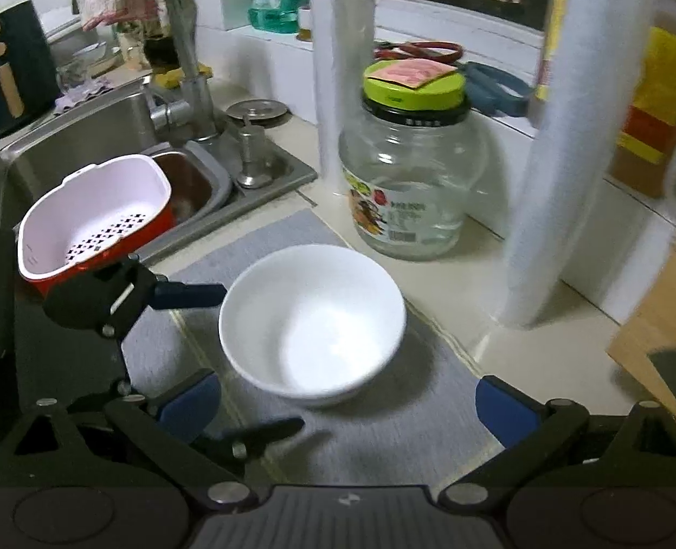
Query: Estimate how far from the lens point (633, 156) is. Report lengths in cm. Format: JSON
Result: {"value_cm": 21.4}
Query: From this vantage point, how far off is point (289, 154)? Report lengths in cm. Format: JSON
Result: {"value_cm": 44.4}
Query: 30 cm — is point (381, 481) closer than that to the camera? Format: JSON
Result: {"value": true}
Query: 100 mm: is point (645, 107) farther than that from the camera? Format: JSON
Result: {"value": true}
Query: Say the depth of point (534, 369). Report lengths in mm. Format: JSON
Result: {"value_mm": 258}
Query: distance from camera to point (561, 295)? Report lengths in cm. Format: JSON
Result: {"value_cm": 30.3}
